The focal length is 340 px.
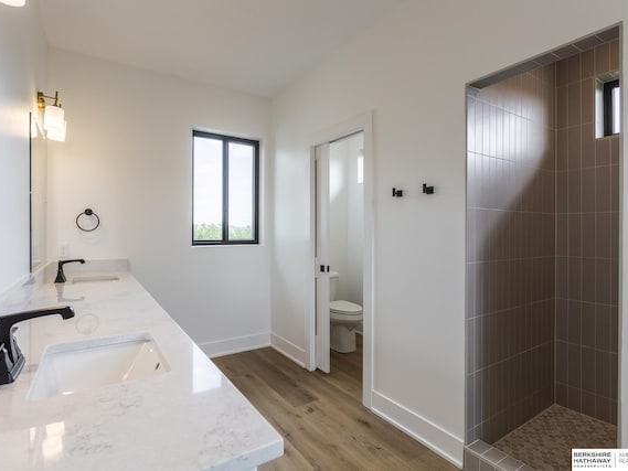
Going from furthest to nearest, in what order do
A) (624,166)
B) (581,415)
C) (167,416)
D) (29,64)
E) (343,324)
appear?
1. (343,324)
2. (581,415)
3. (29,64)
4. (624,166)
5. (167,416)

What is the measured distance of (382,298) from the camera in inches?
91.1

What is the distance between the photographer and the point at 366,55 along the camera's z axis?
2.46 meters

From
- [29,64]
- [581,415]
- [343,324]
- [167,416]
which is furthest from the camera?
[343,324]

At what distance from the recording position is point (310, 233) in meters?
3.10

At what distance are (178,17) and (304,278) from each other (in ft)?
7.33

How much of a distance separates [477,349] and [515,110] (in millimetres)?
1467

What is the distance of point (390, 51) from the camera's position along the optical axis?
7.45 ft

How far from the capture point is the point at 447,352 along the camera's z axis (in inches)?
75.3

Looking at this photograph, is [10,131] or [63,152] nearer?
[10,131]

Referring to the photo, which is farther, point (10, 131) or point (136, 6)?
point (136, 6)

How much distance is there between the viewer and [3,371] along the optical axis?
83cm

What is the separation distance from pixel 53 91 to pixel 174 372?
2.88m

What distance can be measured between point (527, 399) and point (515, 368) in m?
0.30

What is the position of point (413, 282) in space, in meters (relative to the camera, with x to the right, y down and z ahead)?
(0.60, 0.29, 2.10)

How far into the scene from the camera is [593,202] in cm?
242

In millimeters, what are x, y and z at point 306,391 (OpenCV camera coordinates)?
(-65, 1227, 2704)

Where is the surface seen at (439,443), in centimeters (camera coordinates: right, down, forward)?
(70, 116, 194)

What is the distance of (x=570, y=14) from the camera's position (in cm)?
144

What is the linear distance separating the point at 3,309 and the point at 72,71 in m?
2.37

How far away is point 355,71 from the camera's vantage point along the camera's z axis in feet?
8.39

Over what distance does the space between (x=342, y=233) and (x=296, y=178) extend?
1.31 meters
